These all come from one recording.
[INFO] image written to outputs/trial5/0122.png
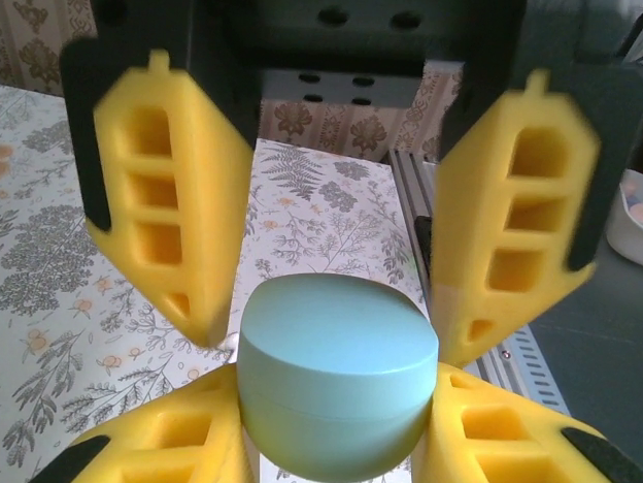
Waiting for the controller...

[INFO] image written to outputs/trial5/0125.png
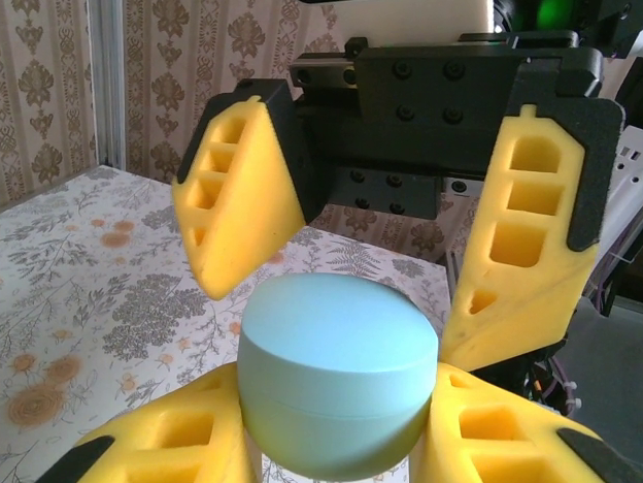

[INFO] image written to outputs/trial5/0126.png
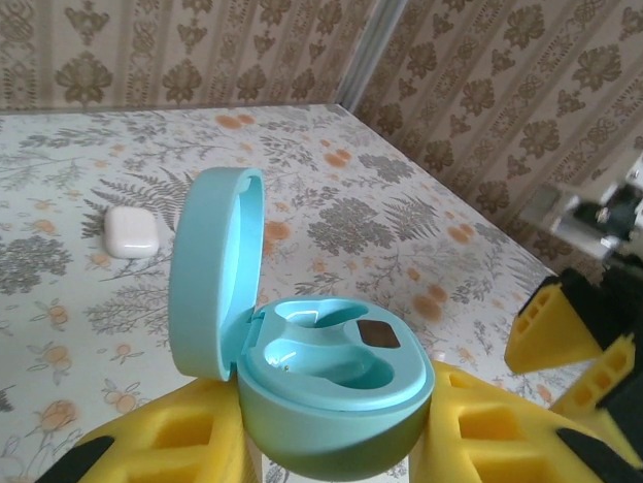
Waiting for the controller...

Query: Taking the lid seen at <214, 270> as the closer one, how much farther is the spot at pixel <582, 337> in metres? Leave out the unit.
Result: 0.201
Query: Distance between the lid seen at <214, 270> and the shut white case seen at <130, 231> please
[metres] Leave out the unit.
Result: 0.341
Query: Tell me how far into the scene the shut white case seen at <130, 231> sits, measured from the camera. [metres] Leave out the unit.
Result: 0.362
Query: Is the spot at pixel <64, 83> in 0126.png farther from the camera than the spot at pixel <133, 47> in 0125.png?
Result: no
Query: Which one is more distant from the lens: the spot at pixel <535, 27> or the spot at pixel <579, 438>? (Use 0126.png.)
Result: spot at pixel <535, 27>
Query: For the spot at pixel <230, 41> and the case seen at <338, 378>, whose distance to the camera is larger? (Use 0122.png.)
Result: spot at pixel <230, 41>
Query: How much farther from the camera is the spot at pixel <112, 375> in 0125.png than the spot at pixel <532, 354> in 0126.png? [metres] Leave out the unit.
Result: 0.149
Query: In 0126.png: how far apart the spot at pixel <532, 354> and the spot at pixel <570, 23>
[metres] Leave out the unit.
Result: 0.635
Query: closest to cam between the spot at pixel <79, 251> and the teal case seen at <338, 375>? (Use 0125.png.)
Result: teal case seen at <338, 375>
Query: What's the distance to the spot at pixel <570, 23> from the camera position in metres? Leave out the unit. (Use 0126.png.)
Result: 0.646
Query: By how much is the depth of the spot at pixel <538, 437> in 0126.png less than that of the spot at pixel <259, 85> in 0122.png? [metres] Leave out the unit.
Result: 0.065
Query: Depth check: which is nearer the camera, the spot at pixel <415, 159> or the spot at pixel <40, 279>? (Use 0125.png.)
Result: spot at pixel <415, 159>
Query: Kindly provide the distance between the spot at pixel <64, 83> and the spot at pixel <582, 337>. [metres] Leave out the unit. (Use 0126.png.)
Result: 0.604
